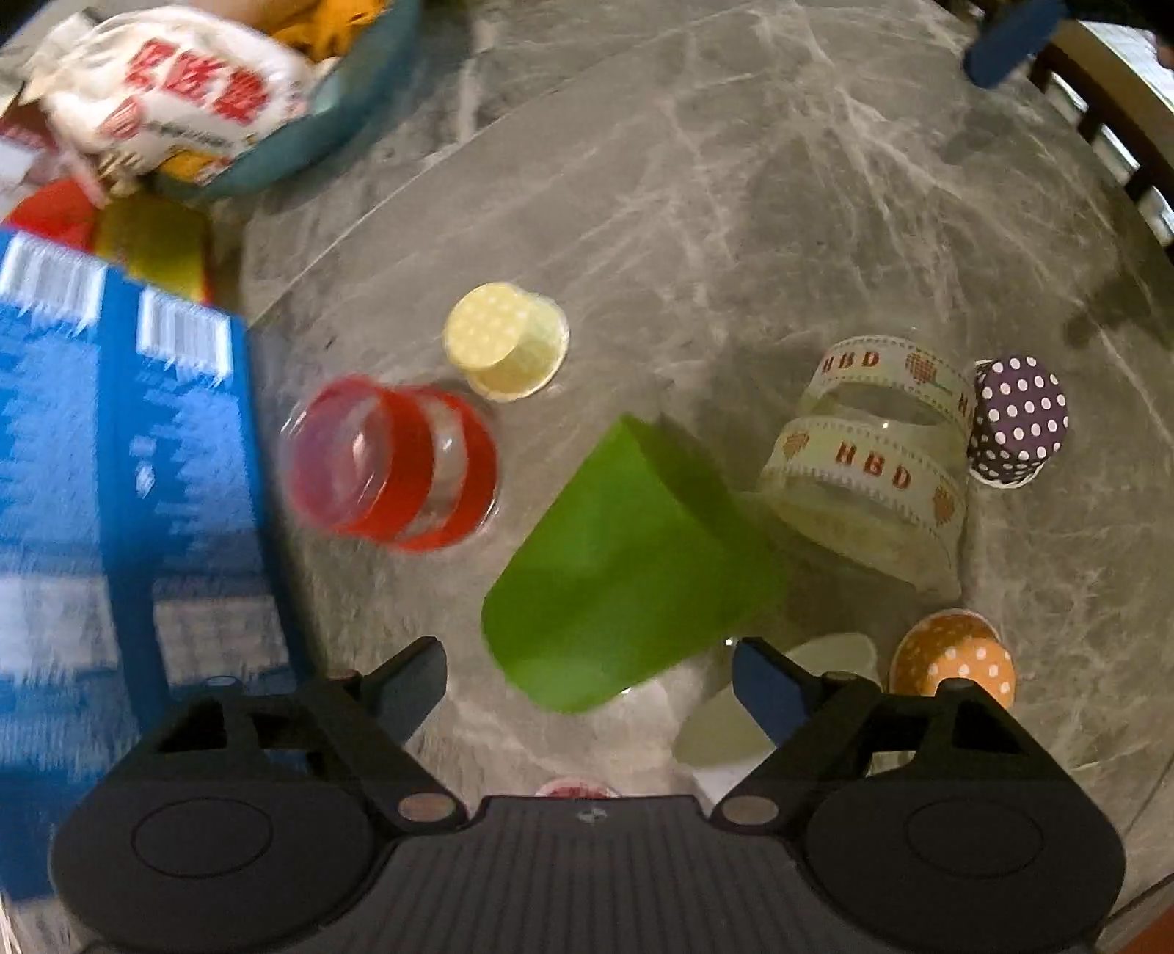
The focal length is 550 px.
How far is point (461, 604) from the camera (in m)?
0.232
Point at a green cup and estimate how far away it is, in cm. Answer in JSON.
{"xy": [624, 565], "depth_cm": 14.1}
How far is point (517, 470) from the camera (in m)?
0.226
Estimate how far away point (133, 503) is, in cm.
18.8
